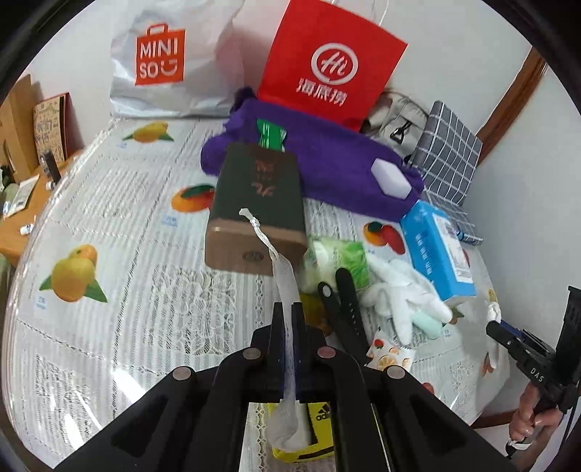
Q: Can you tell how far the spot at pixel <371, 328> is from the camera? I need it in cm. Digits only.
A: 22
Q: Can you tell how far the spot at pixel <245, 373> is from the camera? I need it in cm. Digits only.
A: 7
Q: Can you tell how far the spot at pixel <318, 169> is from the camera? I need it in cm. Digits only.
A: 32
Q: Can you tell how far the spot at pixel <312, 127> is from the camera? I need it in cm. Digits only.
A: 37
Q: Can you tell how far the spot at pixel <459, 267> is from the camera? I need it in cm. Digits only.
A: 25
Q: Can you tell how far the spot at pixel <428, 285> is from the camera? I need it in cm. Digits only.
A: 22
